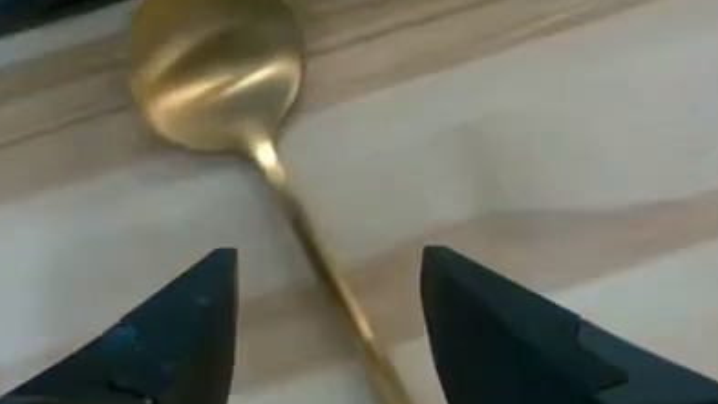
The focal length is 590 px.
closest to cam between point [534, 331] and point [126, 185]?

point [534, 331]

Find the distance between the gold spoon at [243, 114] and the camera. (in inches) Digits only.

5.7

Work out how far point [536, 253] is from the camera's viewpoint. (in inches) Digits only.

6.1

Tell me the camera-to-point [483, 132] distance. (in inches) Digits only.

6.1

